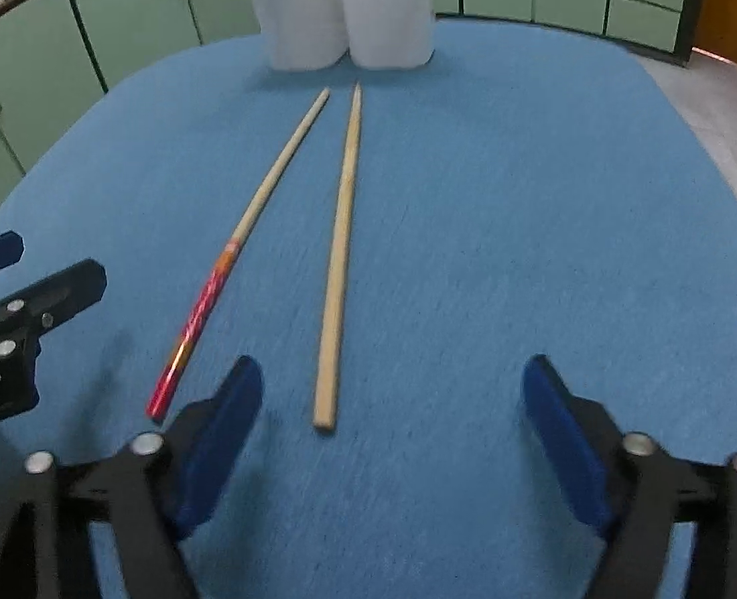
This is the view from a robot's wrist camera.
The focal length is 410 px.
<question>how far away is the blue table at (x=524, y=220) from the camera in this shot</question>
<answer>17.4 cm</answer>
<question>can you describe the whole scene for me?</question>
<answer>two wooden chopsticks lie on a blue tabletop, one plain and one with a red and gold decorated end. two white rounded objects stand at the far side of the table, with pale green cabinets behind. dark gripper parts show at the left and along the bottom corners.</answer>
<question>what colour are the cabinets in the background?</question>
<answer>pale green</answer>
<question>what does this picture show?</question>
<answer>a gripper's view of two chopsticks lying on a blue table, with a pair of white rounded objects behind them.</answer>
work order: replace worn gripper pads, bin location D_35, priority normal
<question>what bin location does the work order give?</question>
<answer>D_35</answer>
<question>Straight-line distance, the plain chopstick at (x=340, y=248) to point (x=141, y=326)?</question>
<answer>9.8 cm</answer>
